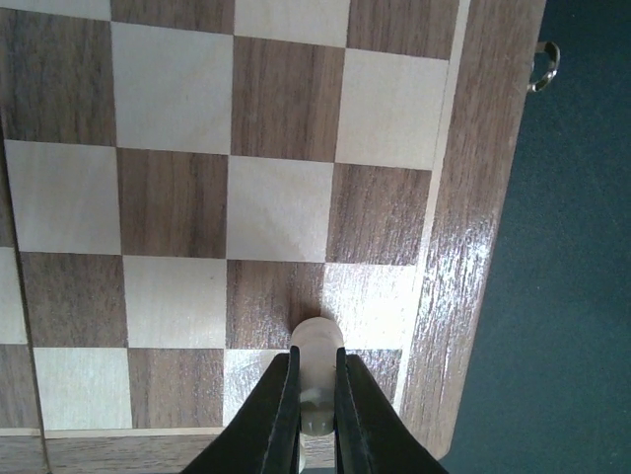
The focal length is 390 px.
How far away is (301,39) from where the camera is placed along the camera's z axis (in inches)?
3.98

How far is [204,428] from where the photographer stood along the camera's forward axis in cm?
13.2

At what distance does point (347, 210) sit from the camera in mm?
116

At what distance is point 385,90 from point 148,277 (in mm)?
87

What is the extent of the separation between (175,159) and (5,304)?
67mm

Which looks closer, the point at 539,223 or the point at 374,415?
the point at 374,415

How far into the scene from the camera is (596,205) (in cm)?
15.3

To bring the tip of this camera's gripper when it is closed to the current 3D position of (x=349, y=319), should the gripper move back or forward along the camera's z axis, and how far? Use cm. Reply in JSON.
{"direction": "forward", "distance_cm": 3.1}

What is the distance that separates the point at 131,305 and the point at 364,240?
73 mm

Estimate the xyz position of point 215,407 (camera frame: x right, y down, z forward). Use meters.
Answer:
(-0.034, 0.057, 0.130)

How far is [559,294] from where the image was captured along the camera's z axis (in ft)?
0.534

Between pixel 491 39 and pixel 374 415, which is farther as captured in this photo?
pixel 491 39

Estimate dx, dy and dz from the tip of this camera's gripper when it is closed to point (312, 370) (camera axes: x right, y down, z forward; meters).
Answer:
(-0.002, 0.001, 0.005)

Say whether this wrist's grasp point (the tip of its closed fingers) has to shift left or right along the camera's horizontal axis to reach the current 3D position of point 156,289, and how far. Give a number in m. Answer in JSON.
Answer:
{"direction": "left", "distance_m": 0.049}

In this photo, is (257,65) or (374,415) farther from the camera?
(257,65)

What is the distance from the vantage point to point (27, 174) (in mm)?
102

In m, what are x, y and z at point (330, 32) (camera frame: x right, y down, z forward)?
(0.004, -0.055, 0.101)

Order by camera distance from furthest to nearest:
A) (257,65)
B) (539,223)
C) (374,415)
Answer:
(539,223)
(257,65)
(374,415)

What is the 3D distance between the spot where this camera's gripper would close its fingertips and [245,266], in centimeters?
4.0

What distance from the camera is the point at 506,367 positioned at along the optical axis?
17.1cm

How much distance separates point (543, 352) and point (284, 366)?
0.142m

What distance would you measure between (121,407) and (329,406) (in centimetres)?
8.0

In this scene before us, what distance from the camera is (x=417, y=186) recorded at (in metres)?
0.117

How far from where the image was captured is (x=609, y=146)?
146 mm

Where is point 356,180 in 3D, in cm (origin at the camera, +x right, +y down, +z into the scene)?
(1.2, -1.7, 11.4)

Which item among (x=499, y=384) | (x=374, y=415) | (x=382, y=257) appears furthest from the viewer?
(x=499, y=384)

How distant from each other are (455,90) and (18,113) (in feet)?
0.384
